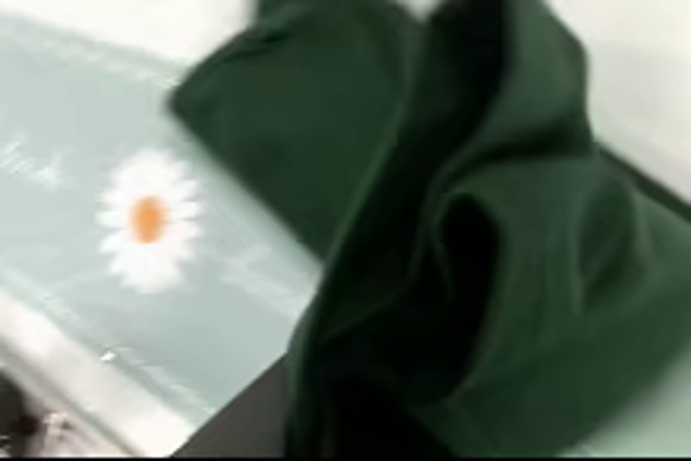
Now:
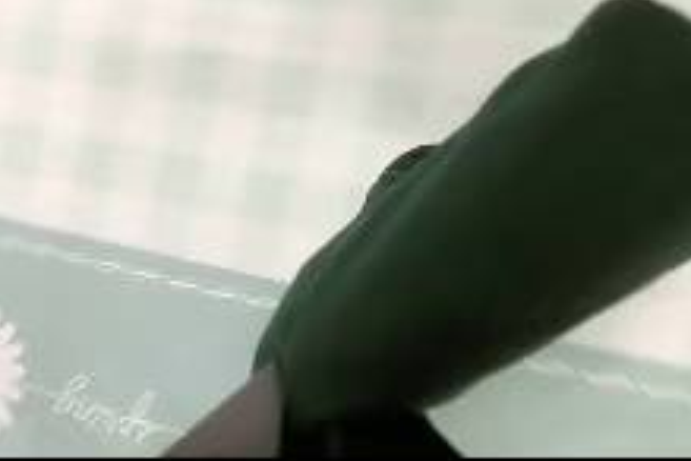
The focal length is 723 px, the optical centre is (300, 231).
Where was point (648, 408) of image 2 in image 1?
out of view
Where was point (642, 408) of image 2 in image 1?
out of view
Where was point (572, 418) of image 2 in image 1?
out of view
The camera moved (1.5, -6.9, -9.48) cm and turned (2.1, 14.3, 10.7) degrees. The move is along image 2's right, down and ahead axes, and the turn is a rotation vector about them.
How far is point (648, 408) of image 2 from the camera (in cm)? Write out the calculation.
Same point in image 1: out of view, so can't triangulate
Estimated depth ≈ 45.4 cm
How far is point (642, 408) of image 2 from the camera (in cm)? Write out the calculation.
Same point in image 1: out of view, so can't triangulate
Estimated depth ≈ 45.5 cm
